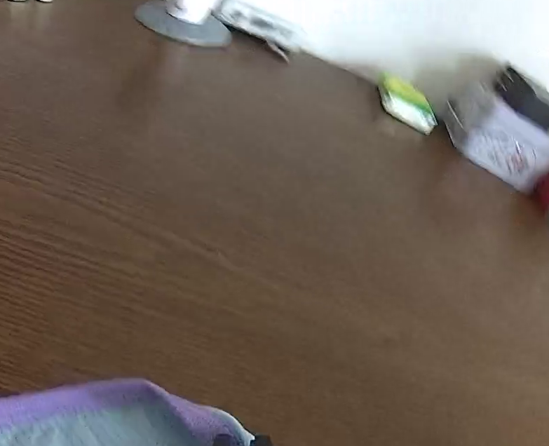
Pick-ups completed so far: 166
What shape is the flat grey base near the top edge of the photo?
Round, like a disc
How far does the camera sit from the brown table seen at (175, 196)? [cm] Round it.
Around 26 centimetres.
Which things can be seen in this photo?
A brown wooden surface holds a grey round base with something white on it, a pale item beside it, a small green, yellow and white item, a pale container with something dark on top, and a purple-edged light blue cloth-like item, with a white wall behind.
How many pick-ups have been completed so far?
166 pick-ups
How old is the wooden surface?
The photo can't show its age
Is the point at (395, 397) more than 9.9 centimetres from where the picture was taken?
yes
Distance of the point at (468, 357) from the lens? [cm] Round it.
Roughly 27 centimetres.
